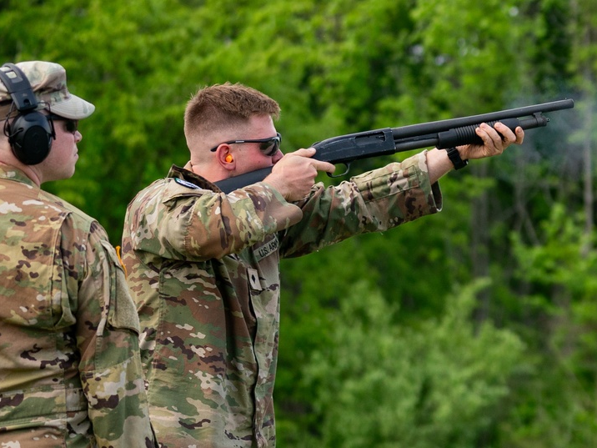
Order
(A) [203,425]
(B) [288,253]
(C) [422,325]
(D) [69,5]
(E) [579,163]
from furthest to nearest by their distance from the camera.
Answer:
(E) [579,163], (C) [422,325], (D) [69,5], (B) [288,253], (A) [203,425]

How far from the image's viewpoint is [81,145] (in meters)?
39.1

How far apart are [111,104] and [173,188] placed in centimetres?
3133

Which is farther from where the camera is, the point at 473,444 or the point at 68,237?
the point at 473,444

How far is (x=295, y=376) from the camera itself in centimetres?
4691

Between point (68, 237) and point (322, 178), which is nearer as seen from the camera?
point (68, 237)

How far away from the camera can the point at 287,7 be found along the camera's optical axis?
5195 cm

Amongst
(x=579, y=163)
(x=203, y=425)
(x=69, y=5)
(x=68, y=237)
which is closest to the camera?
(x=68, y=237)

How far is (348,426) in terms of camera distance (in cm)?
4068

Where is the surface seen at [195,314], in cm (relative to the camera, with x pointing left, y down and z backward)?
(41, 36, -834)

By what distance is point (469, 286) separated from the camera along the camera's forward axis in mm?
48912

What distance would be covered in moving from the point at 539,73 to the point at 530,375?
1067cm

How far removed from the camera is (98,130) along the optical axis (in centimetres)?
3988

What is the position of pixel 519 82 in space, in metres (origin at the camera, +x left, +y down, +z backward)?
(-5.73, -3.68, -54.70)

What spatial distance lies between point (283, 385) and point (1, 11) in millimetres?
12294

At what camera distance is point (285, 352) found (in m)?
47.1

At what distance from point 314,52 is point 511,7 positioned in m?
5.80

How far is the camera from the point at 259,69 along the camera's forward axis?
43362 mm

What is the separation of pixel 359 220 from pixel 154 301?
1711mm

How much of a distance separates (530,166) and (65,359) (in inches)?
2129

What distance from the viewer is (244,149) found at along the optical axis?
8856 millimetres

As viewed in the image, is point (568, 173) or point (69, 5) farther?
point (568, 173)

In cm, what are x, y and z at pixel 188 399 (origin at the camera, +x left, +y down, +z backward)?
(43, 68, -825)
